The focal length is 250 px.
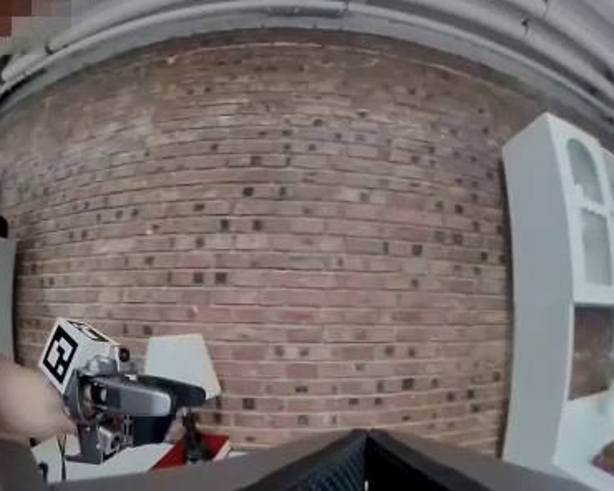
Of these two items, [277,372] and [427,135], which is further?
[427,135]

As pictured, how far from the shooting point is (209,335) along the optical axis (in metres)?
0.798

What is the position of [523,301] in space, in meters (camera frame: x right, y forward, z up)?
(0.739, 0.644, -0.158)

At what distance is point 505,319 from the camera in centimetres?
73.6

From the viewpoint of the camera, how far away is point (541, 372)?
0.487 m

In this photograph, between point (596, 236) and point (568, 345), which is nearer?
point (568, 345)

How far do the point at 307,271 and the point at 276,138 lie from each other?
20.18 inches

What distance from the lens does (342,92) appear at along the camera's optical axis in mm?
1001

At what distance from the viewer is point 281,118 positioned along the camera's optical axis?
3.206 feet

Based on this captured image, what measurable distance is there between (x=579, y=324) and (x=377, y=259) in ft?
3.439

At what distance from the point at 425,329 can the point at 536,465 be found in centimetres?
62.6

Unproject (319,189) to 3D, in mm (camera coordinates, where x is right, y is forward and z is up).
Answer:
(40, 894, 194)

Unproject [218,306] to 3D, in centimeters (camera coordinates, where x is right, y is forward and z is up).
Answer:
(-29.9, 82.0, -19.0)

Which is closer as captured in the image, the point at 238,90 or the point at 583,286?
the point at 583,286

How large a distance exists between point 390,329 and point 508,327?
19.67 inches

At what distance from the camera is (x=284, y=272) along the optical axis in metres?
0.831

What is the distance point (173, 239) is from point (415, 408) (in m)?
1.044

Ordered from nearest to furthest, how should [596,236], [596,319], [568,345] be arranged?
[568,345] → [596,236] → [596,319]

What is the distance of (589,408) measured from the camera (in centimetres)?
48.5

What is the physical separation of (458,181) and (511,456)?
1.095 m

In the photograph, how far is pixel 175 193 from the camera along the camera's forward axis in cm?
92.9

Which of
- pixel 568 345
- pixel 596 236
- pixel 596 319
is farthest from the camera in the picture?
pixel 596 319

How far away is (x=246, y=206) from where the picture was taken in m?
0.895
